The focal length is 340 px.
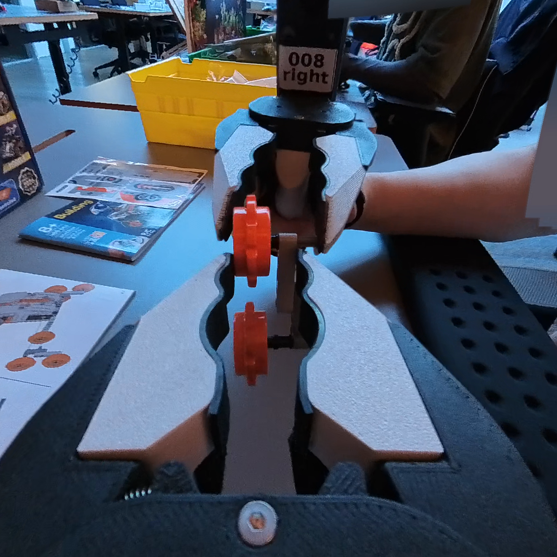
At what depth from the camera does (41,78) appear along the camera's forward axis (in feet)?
13.31

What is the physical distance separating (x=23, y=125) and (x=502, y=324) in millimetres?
510

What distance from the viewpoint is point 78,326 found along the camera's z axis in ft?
0.82

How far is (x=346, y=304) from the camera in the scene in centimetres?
10.2

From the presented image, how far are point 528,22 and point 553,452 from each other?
3.953ft

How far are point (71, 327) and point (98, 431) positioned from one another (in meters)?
0.22

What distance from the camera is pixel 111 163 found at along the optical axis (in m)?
0.49

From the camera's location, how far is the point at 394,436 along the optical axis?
0.217 feet

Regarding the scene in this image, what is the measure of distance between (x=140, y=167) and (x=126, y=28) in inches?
184.95

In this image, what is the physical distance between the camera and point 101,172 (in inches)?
18.31

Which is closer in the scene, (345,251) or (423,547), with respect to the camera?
(423,547)

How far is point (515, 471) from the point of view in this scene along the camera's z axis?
0.06 metres

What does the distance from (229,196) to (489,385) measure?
197 millimetres

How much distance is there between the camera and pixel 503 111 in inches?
40.87

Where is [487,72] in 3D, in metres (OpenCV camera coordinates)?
(0.594, -0.590, 1.009)

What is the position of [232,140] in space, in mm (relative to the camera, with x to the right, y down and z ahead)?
(-28, -80, 198)

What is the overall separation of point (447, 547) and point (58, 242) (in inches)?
14.67

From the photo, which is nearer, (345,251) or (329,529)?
(329,529)

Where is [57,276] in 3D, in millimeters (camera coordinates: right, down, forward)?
(-196, -2, 293)

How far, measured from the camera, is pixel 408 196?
1.063 ft
